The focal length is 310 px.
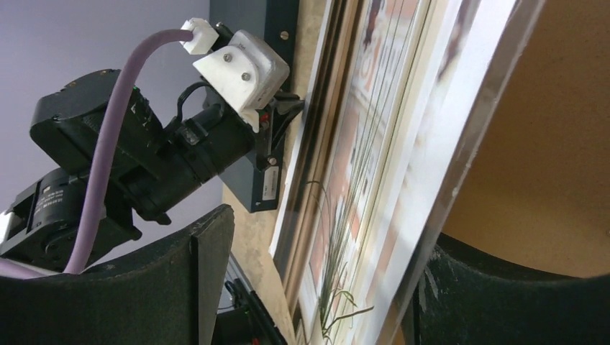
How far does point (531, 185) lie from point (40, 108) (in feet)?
1.02

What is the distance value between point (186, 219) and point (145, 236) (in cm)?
9.4

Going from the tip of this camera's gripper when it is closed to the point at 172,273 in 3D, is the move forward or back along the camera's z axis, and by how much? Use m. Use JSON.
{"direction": "back", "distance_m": 0.068}

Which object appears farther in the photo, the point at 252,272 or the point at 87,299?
the point at 252,272

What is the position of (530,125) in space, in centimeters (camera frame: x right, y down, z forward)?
(12.3, -2.9, 17.2)

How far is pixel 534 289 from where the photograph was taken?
0.05 meters

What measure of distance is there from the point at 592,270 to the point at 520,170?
0.194ft

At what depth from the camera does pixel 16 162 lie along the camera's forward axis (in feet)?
1.80

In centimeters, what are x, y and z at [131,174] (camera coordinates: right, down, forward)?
(-14.7, -0.3, 25.6)

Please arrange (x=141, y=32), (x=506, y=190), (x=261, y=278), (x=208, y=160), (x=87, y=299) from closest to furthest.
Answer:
(x=87, y=299)
(x=506, y=190)
(x=208, y=160)
(x=261, y=278)
(x=141, y=32)

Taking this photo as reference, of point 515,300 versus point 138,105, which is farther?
point 138,105

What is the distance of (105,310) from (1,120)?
68.6 cm

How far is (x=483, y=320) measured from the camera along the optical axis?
0.06 metres

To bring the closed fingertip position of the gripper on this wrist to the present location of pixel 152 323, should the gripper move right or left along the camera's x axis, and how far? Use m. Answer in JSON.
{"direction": "left", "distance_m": 0.035}

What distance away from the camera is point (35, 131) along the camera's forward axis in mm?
200

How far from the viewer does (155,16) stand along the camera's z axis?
23.06 inches

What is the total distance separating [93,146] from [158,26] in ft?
1.60

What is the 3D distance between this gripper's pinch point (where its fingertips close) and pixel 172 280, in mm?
77

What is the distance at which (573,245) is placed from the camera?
159 mm

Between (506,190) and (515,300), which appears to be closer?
(515,300)

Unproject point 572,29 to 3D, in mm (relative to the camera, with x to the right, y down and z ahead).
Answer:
(131, -74, 154)

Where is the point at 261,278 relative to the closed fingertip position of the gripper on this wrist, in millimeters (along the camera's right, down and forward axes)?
(-84, 160, 394)

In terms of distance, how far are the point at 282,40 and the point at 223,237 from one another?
326 millimetres

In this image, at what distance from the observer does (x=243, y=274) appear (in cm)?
62.8

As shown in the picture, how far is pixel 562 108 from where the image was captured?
0.16m

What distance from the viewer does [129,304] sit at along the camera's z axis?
0.06 m

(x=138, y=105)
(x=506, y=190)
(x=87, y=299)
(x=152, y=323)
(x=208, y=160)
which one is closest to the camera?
(x=87, y=299)
